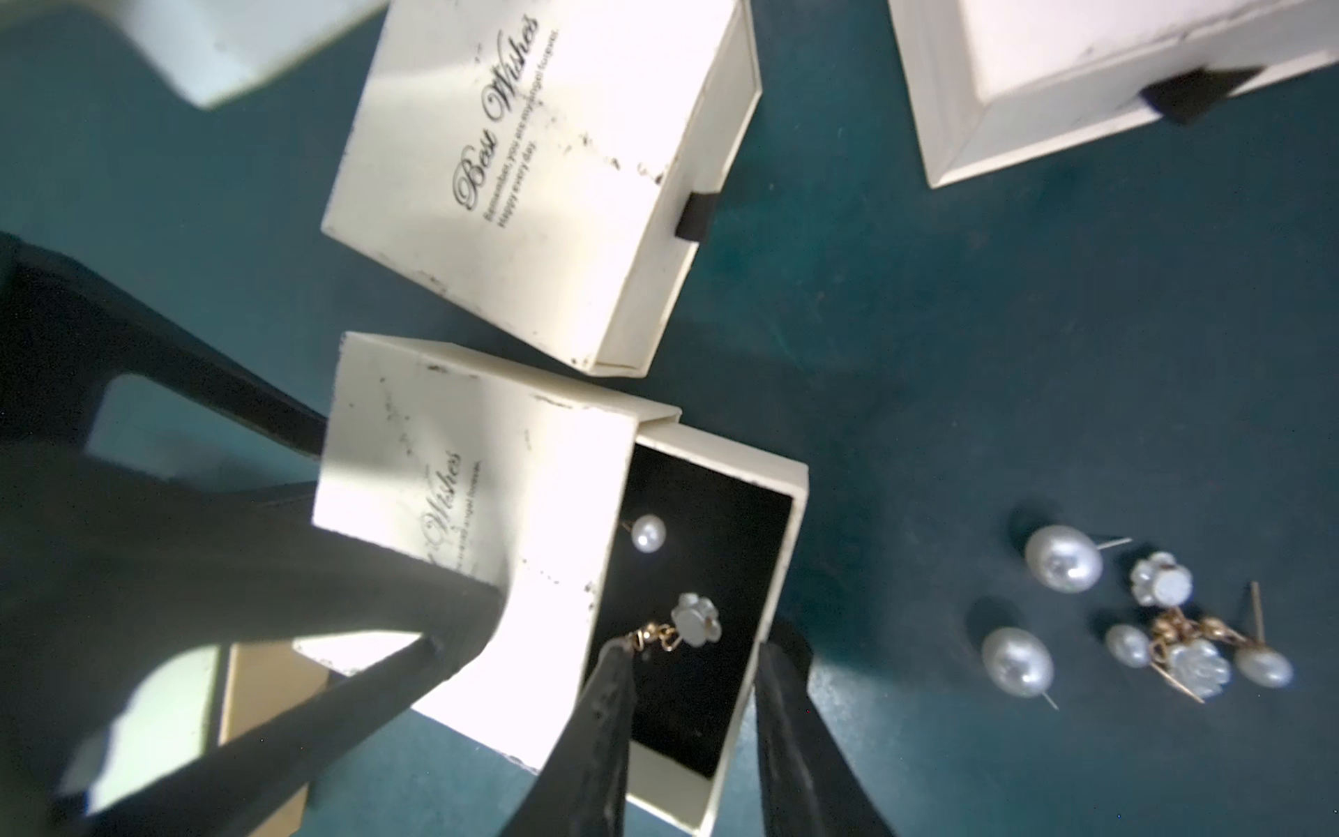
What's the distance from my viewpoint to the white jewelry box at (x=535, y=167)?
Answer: 4 inches
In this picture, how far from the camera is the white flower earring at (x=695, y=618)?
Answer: 5 inches
